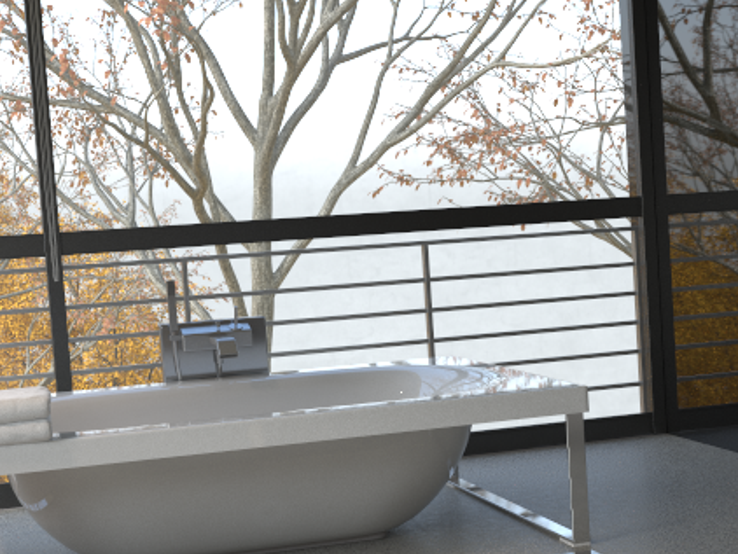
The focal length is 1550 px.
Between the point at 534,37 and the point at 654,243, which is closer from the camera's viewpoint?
the point at 654,243

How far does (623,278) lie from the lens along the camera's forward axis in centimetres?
896

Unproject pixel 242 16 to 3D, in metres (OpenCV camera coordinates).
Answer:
(-0.66, -1.37, 8.26)

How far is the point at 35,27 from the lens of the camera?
620 centimetres

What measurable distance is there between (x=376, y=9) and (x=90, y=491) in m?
4.43

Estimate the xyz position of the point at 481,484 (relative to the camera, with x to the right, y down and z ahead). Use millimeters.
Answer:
(440, 811, 6004)

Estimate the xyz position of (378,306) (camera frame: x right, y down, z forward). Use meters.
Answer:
(0.05, 0.16, 8.30)

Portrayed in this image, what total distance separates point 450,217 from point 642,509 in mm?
1835

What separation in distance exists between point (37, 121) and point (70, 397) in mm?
1255

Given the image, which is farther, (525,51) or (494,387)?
(525,51)

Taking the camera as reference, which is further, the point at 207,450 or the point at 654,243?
the point at 654,243

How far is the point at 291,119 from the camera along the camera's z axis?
19.7 meters

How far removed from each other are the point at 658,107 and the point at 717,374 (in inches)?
48.6

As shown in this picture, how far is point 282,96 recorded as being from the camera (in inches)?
755

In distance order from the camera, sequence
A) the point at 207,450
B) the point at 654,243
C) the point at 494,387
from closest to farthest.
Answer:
the point at 207,450 < the point at 494,387 < the point at 654,243

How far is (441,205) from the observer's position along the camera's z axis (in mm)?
8427

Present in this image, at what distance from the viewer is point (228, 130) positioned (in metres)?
8.11

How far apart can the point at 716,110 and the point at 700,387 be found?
1.19 metres

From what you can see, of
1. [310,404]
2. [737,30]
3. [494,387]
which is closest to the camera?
[494,387]

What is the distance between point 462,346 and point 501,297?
35 cm

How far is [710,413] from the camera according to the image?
653 cm

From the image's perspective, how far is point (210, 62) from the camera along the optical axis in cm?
1896

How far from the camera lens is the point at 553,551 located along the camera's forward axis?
15.7ft
